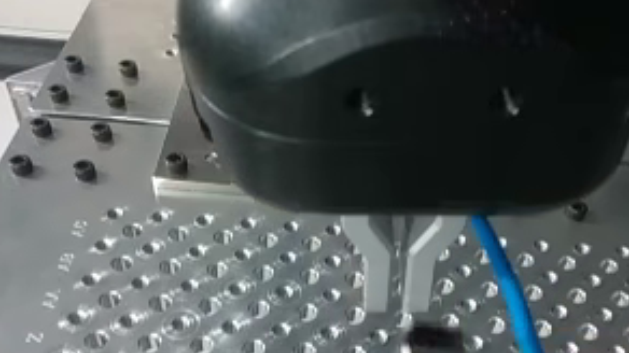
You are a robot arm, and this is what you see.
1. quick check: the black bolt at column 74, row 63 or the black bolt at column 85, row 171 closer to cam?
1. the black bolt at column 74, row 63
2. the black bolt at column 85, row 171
2
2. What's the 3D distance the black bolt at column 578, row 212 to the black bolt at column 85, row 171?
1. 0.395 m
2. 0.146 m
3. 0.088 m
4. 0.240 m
4
